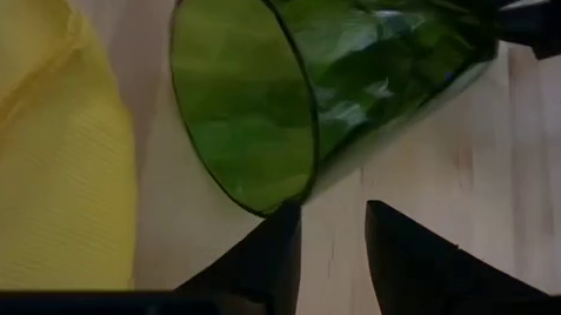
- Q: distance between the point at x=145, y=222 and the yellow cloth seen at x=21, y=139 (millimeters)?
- The distance is about 58 mm.
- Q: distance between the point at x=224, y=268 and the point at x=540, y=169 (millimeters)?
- The distance is about 312 mm.
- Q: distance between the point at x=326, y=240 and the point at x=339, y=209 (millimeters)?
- The distance is about 18 mm.
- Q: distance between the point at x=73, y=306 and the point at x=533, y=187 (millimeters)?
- The distance is about 326 mm.
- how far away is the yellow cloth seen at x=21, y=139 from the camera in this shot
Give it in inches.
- 4.6 in, roughly.
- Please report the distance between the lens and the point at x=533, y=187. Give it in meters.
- 0.281 m from the camera.
